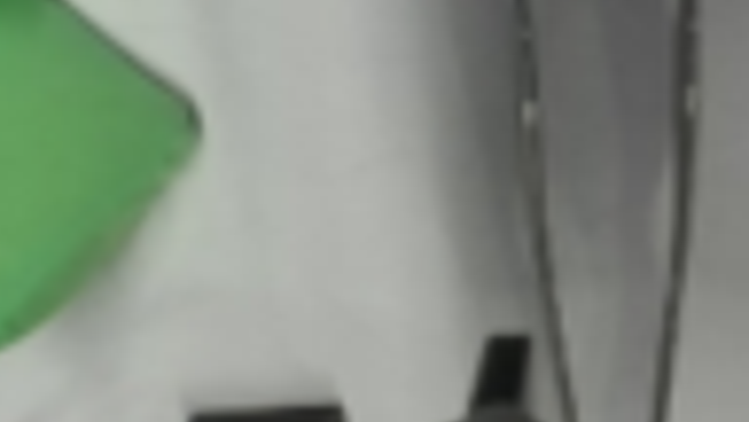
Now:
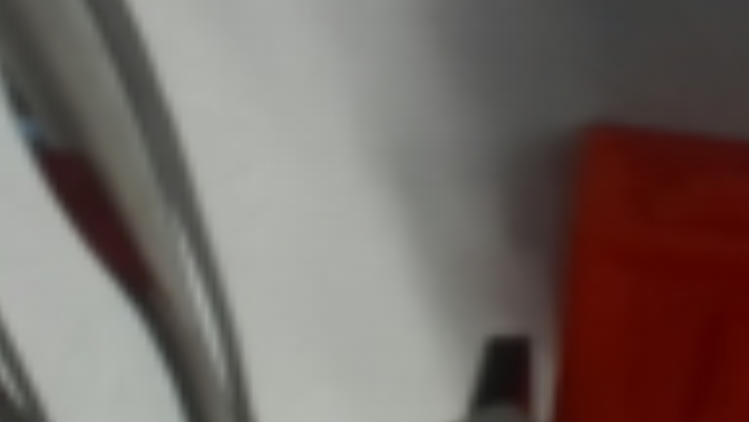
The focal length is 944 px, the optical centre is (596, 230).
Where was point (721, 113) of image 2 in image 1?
out of view
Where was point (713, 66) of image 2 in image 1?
out of view
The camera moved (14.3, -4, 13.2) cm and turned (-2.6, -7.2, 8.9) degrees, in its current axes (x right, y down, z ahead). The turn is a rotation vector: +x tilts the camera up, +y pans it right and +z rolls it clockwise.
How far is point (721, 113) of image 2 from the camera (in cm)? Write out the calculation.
Same point in image 1: out of view, so can't triangulate
Depth: about 17.3 cm
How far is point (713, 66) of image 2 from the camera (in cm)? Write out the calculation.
Same point in image 1: out of view, so can't triangulate
Depth: about 17.0 cm
